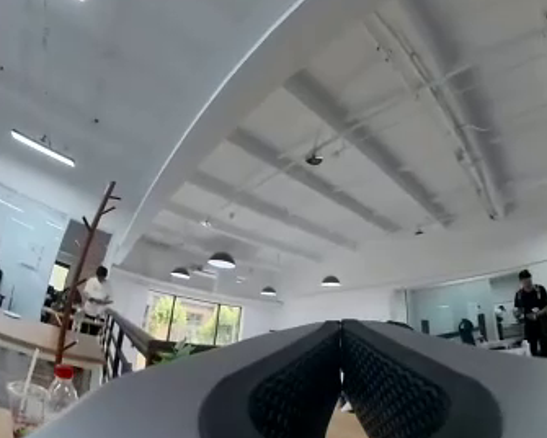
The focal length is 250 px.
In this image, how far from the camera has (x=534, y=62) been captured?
4.409ft

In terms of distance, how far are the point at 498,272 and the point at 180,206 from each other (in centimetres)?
748.0

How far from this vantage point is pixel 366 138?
10.749ft

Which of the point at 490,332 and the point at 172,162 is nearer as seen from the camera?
the point at 172,162

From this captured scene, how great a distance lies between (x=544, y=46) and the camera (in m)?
1.142

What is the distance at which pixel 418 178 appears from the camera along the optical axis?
3898 millimetres

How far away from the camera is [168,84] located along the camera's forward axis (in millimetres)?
3058

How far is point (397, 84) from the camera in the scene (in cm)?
238.4

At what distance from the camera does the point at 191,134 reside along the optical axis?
1.582m

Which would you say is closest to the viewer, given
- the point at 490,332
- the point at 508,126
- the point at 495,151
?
the point at 508,126

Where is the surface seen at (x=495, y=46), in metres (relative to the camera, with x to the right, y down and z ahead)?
(2.074, -1.733, 1.438)

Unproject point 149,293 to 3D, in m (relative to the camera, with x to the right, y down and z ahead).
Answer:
(-3.605, 2.109, 6.981)

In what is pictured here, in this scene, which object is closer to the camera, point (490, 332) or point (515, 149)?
point (515, 149)

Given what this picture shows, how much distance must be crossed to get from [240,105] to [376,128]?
2472mm

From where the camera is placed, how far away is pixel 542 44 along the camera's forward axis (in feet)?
3.739

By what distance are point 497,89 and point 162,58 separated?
404.4 cm

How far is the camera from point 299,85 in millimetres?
2705

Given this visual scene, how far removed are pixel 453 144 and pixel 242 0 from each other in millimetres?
3081

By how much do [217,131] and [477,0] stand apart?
8.028ft

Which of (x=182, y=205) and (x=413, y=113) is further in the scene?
(x=182, y=205)

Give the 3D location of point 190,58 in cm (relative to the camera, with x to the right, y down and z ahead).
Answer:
(-108.1, -187.2, 265.8)

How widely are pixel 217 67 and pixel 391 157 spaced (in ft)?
9.340

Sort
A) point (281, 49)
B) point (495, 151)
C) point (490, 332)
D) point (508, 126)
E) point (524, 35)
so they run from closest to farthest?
point (281, 49) < point (524, 35) < point (508, 126) < point (495, 151) < point (490, 332)
